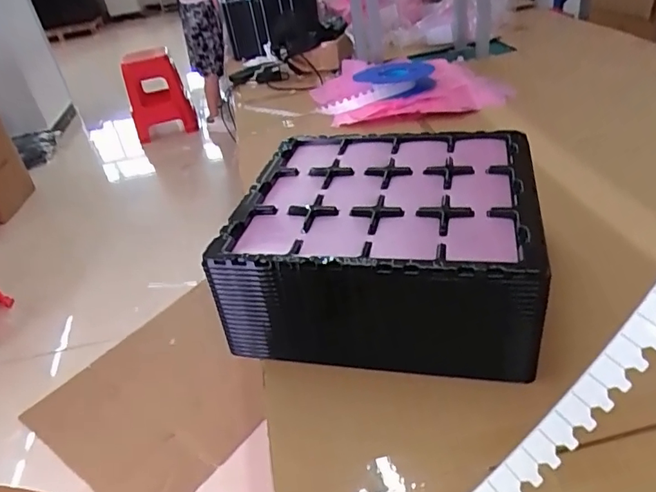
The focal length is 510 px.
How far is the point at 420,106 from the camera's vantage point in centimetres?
119.0

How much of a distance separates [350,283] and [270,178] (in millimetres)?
250

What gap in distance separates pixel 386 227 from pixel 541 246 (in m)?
0.176

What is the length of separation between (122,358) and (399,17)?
1.536 metres

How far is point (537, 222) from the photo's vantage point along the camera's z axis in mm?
574

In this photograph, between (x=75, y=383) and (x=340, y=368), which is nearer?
(x=340, y=368)

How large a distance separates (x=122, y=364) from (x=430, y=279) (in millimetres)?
1482

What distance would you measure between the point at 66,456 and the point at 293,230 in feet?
4.437

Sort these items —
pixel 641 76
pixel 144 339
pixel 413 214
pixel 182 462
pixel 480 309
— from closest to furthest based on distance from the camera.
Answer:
pixel 480 309 < pixel 413 214 < pixel 641 76 < pixel 182 462 < pixel 144 339

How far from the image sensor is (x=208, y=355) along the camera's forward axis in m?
1.764

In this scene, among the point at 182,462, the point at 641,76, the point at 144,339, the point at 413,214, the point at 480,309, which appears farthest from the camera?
the point at 144,339

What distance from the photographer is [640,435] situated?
1.683 feet

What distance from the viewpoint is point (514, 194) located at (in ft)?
2.046

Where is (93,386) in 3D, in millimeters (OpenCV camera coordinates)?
(-771, 460, 1684)

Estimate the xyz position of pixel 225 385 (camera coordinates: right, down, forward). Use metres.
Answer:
(-0.340, 0.465, 1.707)

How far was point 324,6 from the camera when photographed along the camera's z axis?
179.5cm

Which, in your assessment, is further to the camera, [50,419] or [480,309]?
[50,419]

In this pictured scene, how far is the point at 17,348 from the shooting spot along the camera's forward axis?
190.4cm

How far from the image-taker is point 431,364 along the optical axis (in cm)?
60.5

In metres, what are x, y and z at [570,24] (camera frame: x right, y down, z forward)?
(0.643, -0.587, 1.359)

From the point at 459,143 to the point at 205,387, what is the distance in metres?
1.283

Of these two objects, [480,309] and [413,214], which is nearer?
[480,309]

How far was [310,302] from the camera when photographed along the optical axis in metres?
0.598
